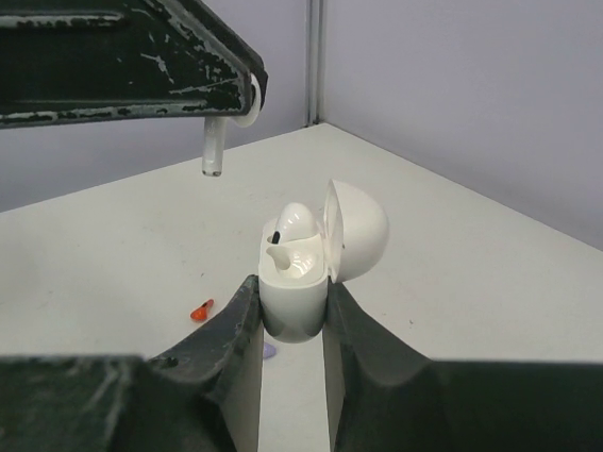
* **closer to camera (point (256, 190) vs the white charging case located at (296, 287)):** the white charging case located at (296, 287)
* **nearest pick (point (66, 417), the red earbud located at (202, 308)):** point (66, 417)
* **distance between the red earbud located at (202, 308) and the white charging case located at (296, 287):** 32.6 centimetres
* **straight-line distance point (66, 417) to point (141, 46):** 9.6 centimetres
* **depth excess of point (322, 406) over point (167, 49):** 23.5 centimetres
